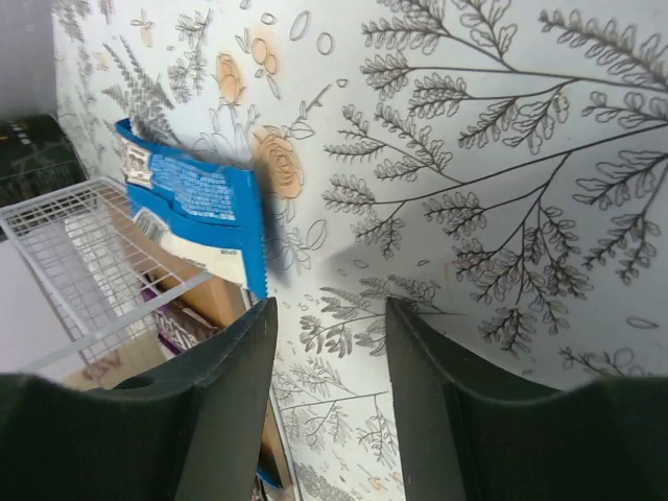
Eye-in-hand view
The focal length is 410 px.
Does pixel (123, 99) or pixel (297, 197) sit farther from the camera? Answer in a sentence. Pixel (123, 99) is further.
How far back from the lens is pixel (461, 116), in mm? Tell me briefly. Roughly 99 mm.
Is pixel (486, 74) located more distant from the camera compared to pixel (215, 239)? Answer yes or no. no
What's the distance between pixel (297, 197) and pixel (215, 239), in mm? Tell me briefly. About 50 mm, straight-line.
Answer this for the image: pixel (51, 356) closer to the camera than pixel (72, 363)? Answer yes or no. yes
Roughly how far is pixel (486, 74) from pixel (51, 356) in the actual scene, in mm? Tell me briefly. Straight line: 192 mm.
